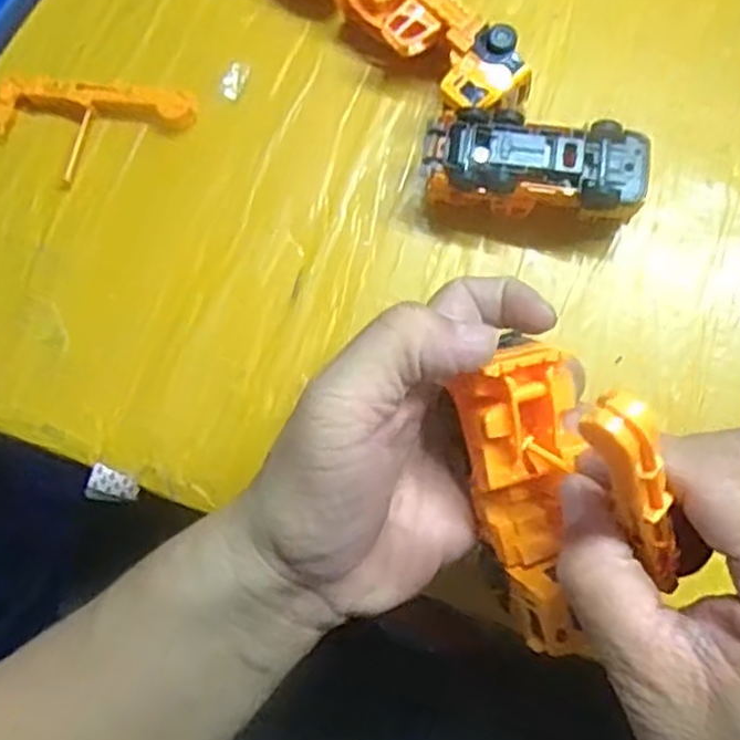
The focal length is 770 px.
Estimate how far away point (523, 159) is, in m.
0.353
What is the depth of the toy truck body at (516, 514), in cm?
26.0
